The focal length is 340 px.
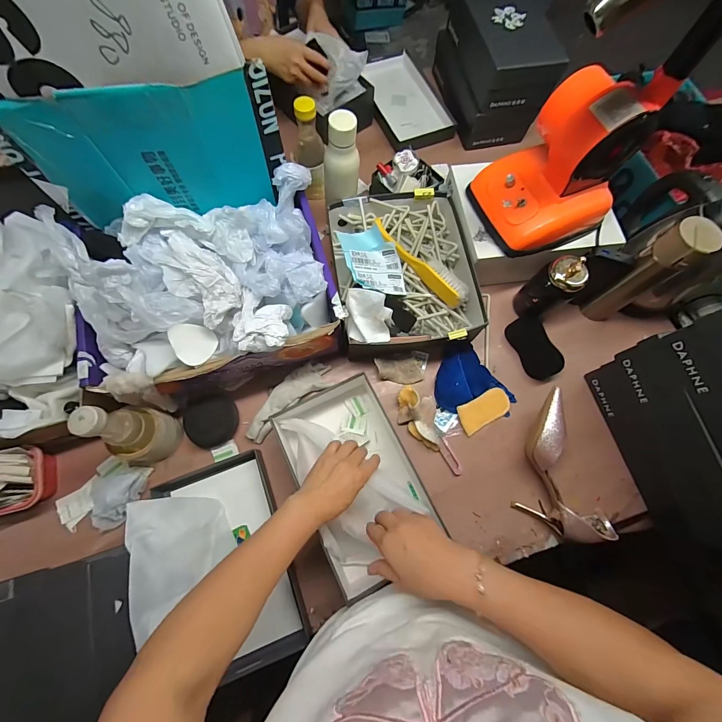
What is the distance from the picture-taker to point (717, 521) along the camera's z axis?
1.523 ft

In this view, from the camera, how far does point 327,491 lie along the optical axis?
0.442 metres

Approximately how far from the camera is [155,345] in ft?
1.734

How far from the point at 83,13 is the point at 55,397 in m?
0.508

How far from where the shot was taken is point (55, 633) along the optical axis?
325 millimetres

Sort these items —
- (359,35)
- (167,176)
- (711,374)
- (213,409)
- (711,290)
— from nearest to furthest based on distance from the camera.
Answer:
(711,374) → (167,176) → (213,409) → (711,290) → (359,35)

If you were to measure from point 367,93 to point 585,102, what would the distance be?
51.1 centimetres

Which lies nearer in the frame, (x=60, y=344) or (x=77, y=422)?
(x=77, y=422)

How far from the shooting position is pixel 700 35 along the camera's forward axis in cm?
40.3

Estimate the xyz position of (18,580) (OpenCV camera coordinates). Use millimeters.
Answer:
(-317, 203, 312)

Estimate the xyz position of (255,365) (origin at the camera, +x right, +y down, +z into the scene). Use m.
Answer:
(-0.181, 0.009, 0.580)

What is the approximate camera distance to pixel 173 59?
1.303ft

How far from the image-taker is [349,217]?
0.705 meters

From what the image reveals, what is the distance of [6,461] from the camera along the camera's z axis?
1.704ft

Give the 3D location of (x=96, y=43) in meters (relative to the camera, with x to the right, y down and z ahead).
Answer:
(-0.292, -0.350, 0.372)

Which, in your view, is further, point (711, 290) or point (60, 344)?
point (711, 290)

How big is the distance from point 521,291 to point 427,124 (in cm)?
49.5

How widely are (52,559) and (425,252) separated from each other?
2.780 ft

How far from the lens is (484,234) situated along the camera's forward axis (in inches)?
24.96

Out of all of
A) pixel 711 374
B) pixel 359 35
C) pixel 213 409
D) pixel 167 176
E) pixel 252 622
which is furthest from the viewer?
pixel 359 35

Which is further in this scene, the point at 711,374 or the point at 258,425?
the point at 258,425

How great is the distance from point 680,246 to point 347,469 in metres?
0.589

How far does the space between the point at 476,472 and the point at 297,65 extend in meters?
0.873
